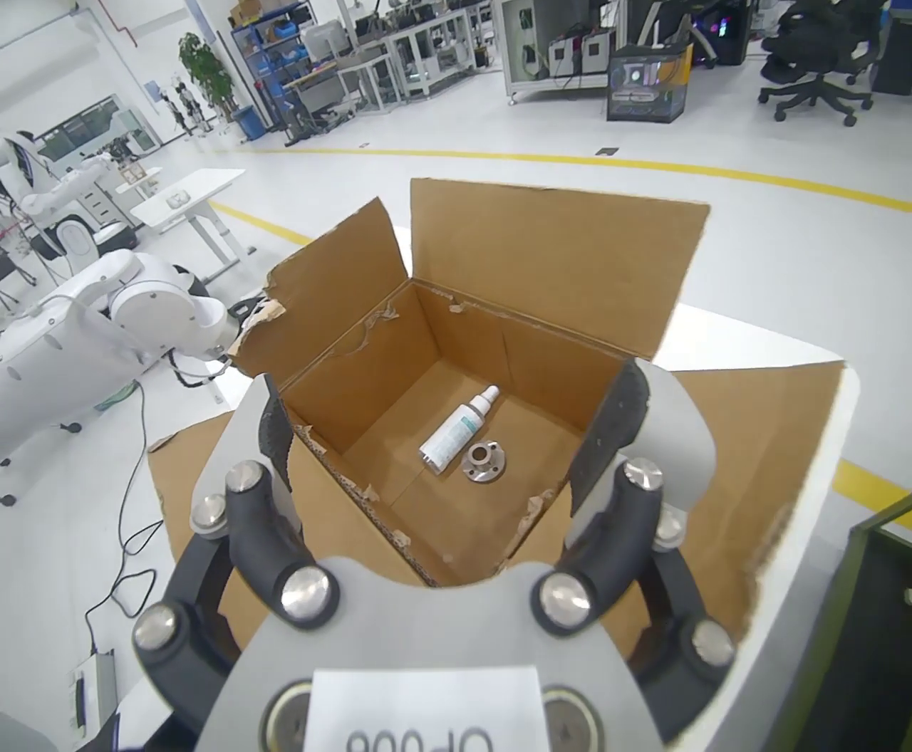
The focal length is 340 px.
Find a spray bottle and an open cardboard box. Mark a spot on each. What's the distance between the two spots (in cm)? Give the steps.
Spray bottle: at (456, 430), depth: about 43.1 cm
Open cardboard box: at (555, 263), depth: about 30.4 cm
Difference across the image: about 19.3 cm
Depth difference = 43.1 - 30.4 = 12.7 cm
Distance = sqrt(difference across the image^2 + depth difference^2) = sqrt(19.3^2 + 12.7^2) = 23.1 cm
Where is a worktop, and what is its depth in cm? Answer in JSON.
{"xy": [749, 335], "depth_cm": 42.8}
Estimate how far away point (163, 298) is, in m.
0.341
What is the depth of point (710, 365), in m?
0.421
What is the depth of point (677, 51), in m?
1.910
